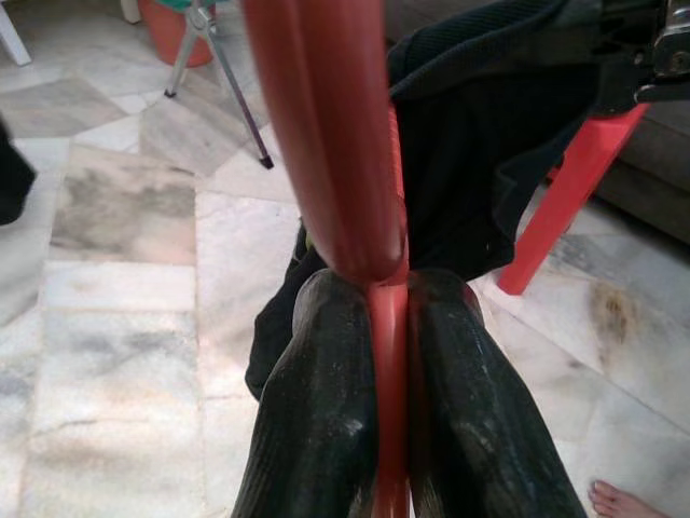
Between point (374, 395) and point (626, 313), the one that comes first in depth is point (374, 395).
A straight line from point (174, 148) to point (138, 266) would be 14.9 inches long.
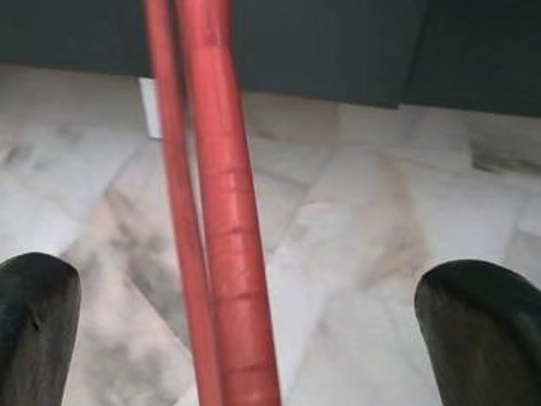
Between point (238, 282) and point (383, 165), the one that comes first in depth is point (238, 282).
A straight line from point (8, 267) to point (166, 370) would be 29.9 inches long.
